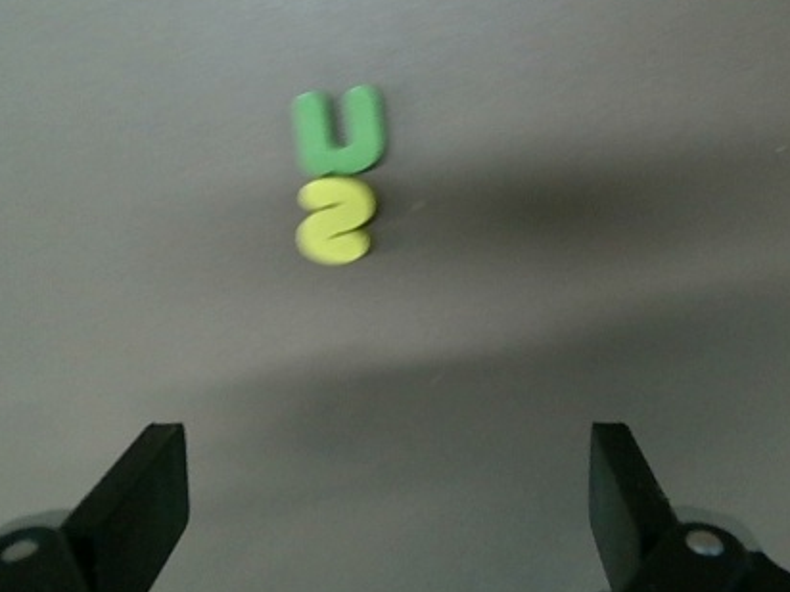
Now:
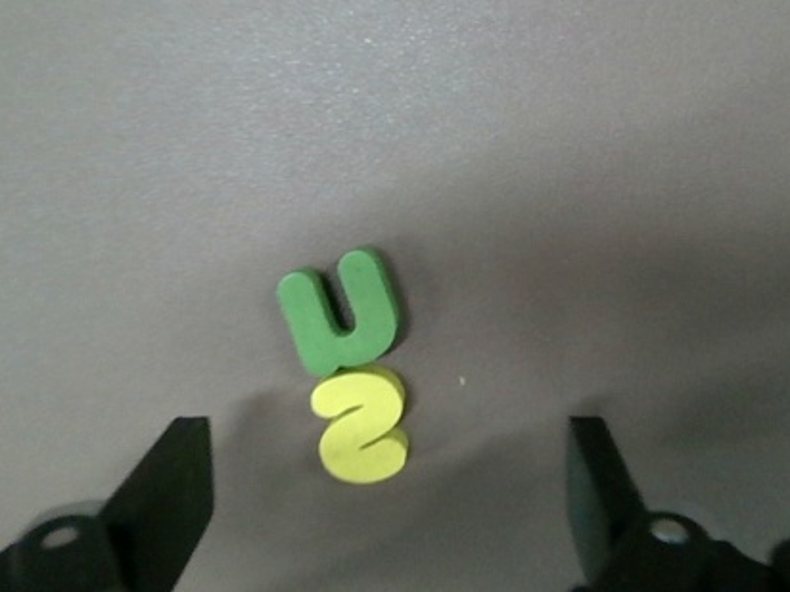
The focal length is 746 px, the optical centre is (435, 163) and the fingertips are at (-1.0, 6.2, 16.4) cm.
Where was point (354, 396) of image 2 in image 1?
[334, 197]
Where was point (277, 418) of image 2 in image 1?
[268, 203]
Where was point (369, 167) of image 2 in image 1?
[385, 24]
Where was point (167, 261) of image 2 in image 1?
[204, 63]
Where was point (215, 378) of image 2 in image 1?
[226, 163]
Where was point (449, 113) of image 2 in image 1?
out of view
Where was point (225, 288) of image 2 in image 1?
[249, 93]
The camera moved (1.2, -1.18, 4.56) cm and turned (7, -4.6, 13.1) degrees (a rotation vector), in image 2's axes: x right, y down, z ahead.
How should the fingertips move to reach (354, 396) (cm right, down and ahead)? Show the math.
Match in image 1: (334, 197)
Lens distortion: small
Corrected for the turn = (334, 197) rotated by (-7, 4.6, -13.1) degrees = (414, 303)
Shift in y = 303 - 396 = -93 px
Pixels from centre = 303 - 163 = 140 px
Depth = (focal length · move down - pixels from centre · move ahead) / shift = (746 · (-1.18) - 140 · 4.56) / (-93) = (-880.28 - 638.4) / (-93) = -1518.68 / (-93) = 16.3 cm
Right of the camera = (x - centre x) · depth / focal length = (354 - 435) · 16.3 / 746 = -1.8 cm
Down from the camera = (y - centre y) · depth / focal length = (396 - 163) · 16.3 / 746 = 5.1 cm
Offset = (right, down, depth) - fingertips = (-1.8, 5.1, 16.3) - (-1.0, 6.2, 16.4) = (-0.8, -1.1, -0.1) cm
Between the fingers? maybe
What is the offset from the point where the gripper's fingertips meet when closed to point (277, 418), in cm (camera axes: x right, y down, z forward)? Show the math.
Match in image 1: (268, 203)
Lens distortion: small
Corrected for the turn = (268, 203) rotated by (-7, 4.6, -13.1) degrees = (351, 324)
Shift in y = 324 - 418 = -94 px
Pixels from centre = 324 - 163 = 161 px
Depth = (focal length · move down - pixels from centre · move ahead) / shift = (746 · (-1.18) - 161 · 4.56) / (-94) = (-880.28 - 734.16) / (-94) = -1614.44 / (-94) = 17.2 cm
Right of the camera = (x - centre x) · depth / focal length = (277 - 435) · 17.2 / 746 = -3.6 cm
Down from the camera = (y - centre y) · depth / focal length = (418 - 163) · 17.2 / 746 = 5.9 cm
Offset = (right, down, depth) - fingertips = (-3.6, 5.9, 17.2) - (-1.0, 6.2, 16.4) = (-2.6, -0.3, 0.8) cm
Between the fingers? maybe
